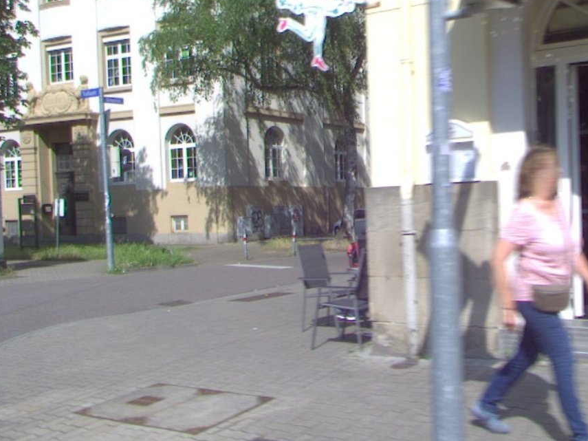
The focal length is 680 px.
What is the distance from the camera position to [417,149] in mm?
6168

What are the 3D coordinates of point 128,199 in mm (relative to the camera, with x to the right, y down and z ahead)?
(-7171, -875, 30660)

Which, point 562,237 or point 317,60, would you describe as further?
point 317,60

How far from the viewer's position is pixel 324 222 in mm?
33441

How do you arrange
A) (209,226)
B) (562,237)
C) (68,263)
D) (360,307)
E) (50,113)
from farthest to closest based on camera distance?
(50,113)
(209,226)
(68,263)
(360,307)
(562,237)

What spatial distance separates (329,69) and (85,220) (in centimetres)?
2687

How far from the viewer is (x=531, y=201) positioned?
3771 mm

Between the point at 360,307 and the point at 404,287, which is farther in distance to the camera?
the point at 360,307

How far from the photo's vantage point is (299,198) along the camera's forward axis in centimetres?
3184

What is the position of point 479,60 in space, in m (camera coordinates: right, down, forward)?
(1.63, -1.34, 5.76)

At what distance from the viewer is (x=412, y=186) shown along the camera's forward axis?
604cm

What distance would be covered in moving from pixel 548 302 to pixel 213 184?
25409 mm

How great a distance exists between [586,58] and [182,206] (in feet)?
81.0

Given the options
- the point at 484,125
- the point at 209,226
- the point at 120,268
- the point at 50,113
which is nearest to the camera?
the point at 484,125

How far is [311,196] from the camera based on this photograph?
32.6m

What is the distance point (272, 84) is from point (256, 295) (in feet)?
42.5

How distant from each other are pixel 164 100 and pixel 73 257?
32.4 feet

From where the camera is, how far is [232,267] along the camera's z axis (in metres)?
18.7

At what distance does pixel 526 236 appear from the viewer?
371 cm

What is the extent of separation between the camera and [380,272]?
6342 mm

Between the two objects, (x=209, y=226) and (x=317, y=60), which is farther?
(x=209, y=226)

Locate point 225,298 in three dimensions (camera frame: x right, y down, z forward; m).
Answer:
(-1.24, 1.40, 12.83)

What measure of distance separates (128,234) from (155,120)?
195 inches
